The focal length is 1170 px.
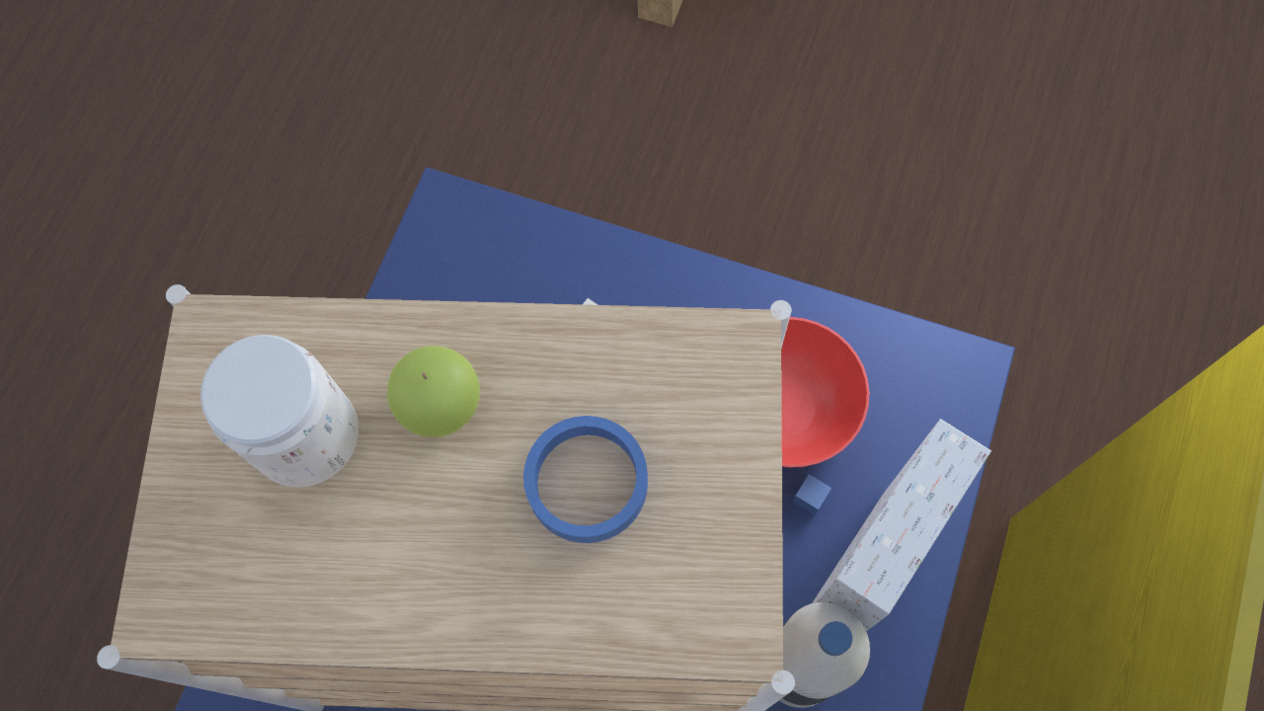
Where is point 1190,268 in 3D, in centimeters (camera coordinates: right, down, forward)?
(112.9, -17.7, 237.1)

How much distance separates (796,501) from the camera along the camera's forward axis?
1439mm

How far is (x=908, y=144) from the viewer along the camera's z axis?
2.48 m

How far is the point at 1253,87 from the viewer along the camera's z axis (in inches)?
98.88

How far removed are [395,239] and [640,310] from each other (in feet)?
2.40

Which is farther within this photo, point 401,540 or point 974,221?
point 974,221

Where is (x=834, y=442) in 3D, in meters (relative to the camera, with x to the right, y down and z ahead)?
(0.249, 0.107, 1.437)

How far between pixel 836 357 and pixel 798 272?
93.8 centimetres

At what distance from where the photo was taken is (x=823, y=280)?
2380mm

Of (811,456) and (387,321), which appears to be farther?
(811,456)

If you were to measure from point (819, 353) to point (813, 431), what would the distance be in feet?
0.33

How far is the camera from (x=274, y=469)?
2.767 ft

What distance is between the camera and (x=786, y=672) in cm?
84.4

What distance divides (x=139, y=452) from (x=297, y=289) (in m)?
0.44

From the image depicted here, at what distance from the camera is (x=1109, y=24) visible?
2.58 meters

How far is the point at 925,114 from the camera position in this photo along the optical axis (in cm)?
250.8
